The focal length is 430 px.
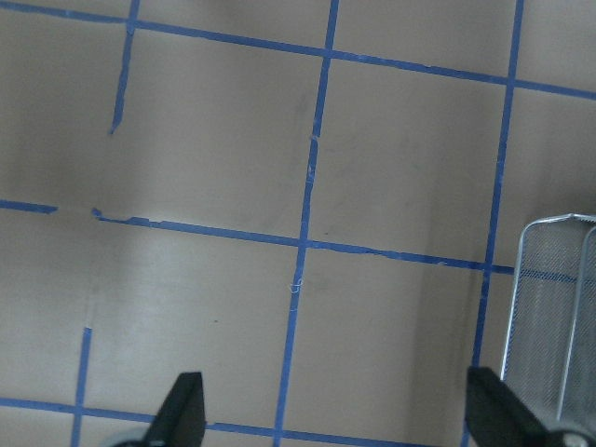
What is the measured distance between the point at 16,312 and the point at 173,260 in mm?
200

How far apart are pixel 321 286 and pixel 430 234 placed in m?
0.153

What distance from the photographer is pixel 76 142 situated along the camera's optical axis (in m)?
0.524

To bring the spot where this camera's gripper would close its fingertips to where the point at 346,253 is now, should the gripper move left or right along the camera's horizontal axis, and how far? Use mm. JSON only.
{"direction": "right", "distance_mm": 44}

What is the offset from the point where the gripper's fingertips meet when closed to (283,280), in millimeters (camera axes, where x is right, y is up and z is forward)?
(-35, -15, 377)

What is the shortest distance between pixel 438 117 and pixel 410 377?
331mm

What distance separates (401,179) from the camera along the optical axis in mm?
542

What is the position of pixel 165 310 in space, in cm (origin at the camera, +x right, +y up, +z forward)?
(-17.0, -11.0, 53.0)

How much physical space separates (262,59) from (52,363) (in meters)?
0.454

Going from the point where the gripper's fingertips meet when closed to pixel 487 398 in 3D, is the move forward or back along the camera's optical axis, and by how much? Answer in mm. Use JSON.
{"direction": "back", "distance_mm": 30}

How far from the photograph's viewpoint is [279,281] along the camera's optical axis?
1.759ft

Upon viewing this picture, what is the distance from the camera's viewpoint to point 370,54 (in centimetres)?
54.0

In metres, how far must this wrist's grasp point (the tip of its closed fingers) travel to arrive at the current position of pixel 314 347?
0.391

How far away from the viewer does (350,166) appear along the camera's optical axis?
539 millimetres

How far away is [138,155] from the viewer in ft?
1.730

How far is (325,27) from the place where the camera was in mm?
537

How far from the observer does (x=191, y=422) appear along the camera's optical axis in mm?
129

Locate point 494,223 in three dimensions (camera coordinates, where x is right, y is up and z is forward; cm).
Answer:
(24.3, -0.3, 54.8)

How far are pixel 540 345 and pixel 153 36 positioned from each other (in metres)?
0.619

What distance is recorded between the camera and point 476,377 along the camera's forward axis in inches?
5.46

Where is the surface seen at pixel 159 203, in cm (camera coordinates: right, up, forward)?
(-17.6, 2.1, 52.9)

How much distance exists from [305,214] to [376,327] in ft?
0.550
